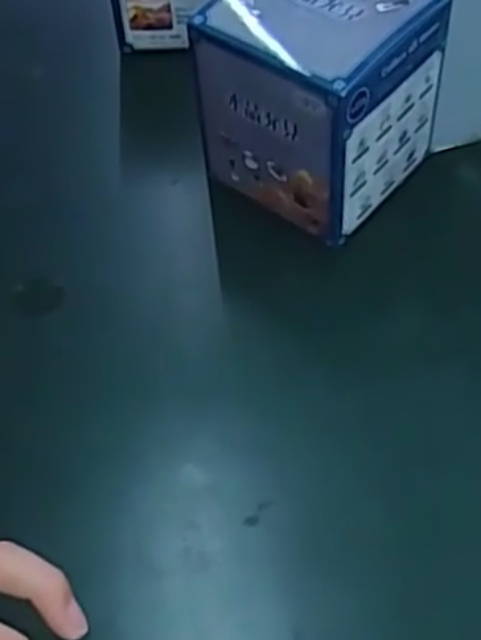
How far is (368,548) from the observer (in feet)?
0.995

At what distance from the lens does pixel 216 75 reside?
13.76 inches

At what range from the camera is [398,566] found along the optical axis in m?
0.298

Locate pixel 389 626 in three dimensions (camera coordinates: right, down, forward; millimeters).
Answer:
(50, 103, 289)

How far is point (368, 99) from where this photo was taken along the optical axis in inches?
12.93

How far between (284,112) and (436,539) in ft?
0.576

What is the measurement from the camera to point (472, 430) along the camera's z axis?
1.055ft

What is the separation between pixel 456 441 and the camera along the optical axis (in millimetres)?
320

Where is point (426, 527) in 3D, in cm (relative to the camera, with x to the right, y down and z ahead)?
(6.7, 7.3, 30.3)

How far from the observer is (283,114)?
0.344 metres

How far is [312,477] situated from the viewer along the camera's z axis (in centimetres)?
32.3

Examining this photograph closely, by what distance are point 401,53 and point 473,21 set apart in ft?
0.204

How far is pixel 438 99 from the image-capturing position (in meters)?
0.387

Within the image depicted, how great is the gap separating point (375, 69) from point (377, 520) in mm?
171

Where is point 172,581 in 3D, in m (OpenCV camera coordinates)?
(-0.024, 0.092, 0.306)
